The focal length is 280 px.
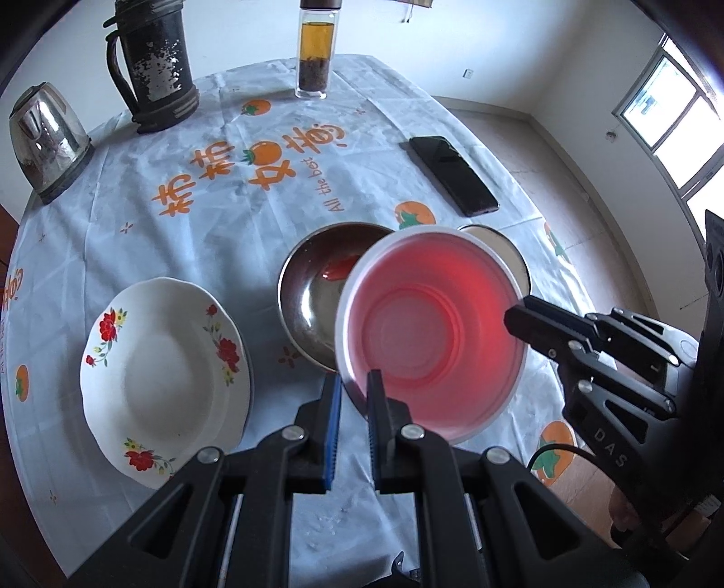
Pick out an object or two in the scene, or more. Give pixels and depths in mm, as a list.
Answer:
- pink bowl (430, 335): 181 mm
- flowered plate (163, 376): 202 mm
- metal bowl (312, 290): 233 mm
- bench (217, 199): 289 mm

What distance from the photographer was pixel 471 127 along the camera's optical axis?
190.9cm

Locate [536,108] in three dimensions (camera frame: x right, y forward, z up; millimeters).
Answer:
(2176, 2085, 2390)

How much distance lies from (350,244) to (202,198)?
8.30 inches

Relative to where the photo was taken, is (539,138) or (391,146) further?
(539,138)

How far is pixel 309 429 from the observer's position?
0.084m

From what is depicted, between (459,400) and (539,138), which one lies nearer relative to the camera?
(459,400)

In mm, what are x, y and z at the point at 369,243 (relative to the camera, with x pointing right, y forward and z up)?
(14, 235, 57)

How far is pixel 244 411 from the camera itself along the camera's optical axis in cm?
18.1

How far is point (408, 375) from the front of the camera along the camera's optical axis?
7.00 inches

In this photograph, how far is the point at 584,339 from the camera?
10.4 cm

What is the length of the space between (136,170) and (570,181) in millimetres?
3326

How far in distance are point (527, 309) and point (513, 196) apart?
1.110 feet

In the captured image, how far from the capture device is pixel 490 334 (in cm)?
16.1

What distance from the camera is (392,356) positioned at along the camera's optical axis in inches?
7.08

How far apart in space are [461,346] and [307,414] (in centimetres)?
12.1

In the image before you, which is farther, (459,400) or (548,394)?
(548,394)

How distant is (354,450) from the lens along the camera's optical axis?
22.2 centimetres
